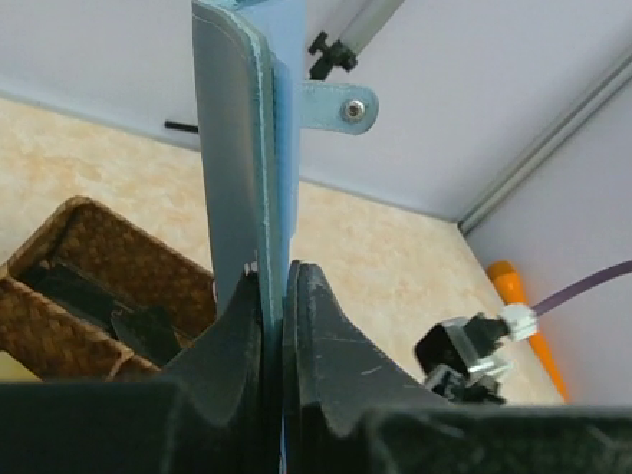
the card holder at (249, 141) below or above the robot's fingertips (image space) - Above.
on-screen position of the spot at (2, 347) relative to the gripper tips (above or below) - Below.
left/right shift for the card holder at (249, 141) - 0.007 metres to the left.
